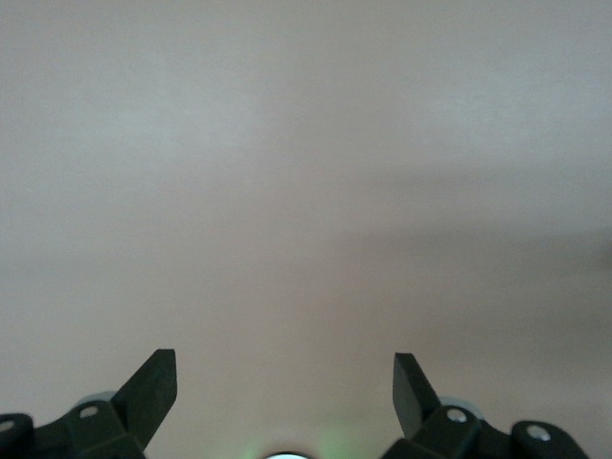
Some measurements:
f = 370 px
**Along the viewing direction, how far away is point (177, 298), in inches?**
around 25 inches

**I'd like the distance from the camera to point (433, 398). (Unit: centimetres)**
around 12 centimetres

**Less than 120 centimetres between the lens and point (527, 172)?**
yes

